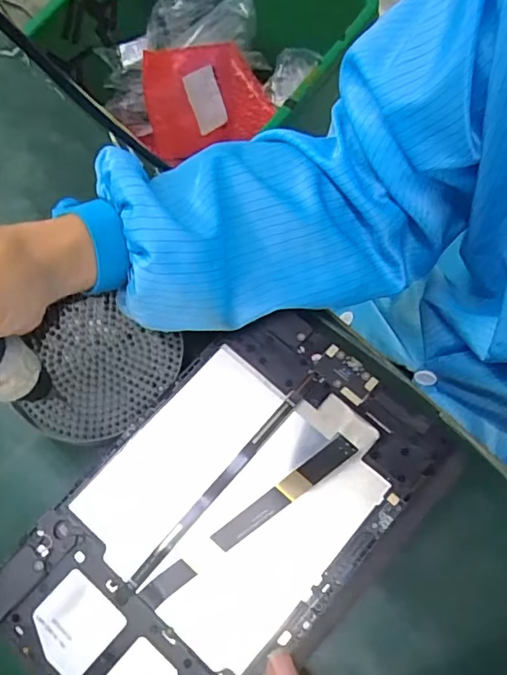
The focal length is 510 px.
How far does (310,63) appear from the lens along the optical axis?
69.2 cm

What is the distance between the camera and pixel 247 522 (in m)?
0.281

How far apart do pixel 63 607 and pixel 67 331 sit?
168mm

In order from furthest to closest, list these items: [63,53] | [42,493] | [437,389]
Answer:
[63,53]
[437,389]
[42,493]

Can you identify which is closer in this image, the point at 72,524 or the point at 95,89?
the point at 72,524

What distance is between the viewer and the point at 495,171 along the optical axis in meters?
0.305

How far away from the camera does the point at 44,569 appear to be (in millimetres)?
277

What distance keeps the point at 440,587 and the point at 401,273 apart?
212 millimetres

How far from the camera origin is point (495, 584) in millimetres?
288

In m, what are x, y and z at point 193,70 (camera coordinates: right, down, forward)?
(-0.072, -0.325, 0.666)

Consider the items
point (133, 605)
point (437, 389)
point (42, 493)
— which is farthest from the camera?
point (437, 389)

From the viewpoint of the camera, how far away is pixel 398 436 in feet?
0.962

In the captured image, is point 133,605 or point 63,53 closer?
point 133,605

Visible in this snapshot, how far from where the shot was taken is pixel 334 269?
0.336 m

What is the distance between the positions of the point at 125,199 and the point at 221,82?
50.5 centimetres

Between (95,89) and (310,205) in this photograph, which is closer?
(310,205)

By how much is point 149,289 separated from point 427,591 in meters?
0.237

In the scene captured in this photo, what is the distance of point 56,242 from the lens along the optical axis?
0.255 meters

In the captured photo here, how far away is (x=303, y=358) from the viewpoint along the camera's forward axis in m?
0.311

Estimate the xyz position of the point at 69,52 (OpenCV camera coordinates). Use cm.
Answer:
(-21.4, -33.1, 64.5)

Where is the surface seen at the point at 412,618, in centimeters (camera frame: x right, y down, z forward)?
(9.4, 16.6, 28.2)

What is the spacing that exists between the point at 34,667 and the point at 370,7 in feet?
2.191

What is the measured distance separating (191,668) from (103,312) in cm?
22.2
